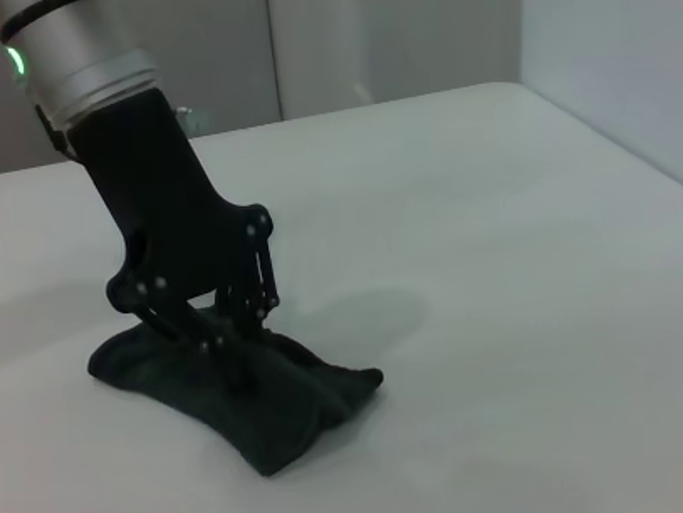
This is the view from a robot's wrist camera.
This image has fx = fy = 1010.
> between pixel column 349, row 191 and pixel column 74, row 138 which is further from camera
Pixel column 349, row 191.
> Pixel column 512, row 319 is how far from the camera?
56.0 cm.
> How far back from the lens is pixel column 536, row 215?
66.0 cm.
